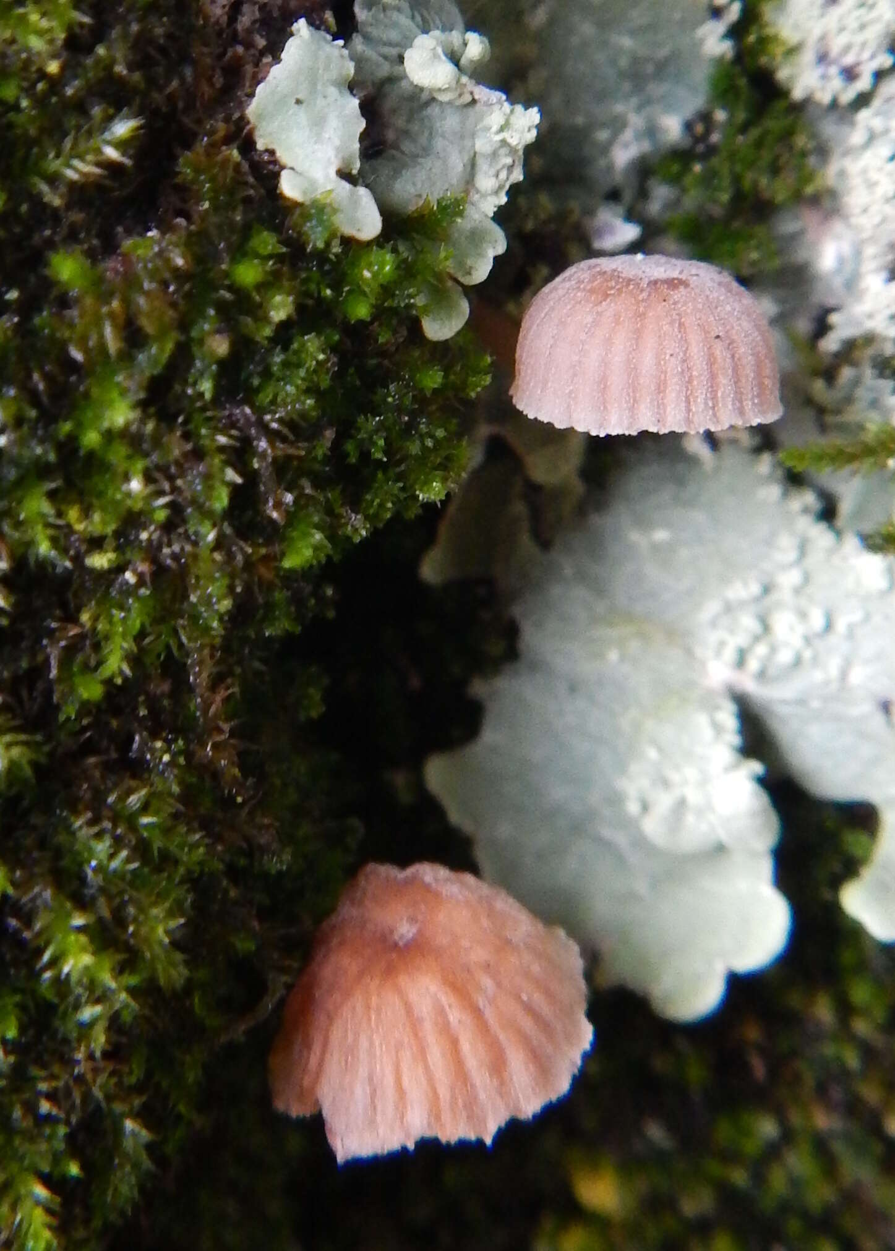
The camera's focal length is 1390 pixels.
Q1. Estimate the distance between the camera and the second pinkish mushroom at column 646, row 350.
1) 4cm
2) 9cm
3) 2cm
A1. 1) 4cm

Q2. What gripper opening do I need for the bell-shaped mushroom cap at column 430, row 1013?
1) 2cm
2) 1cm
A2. 2) 1cm

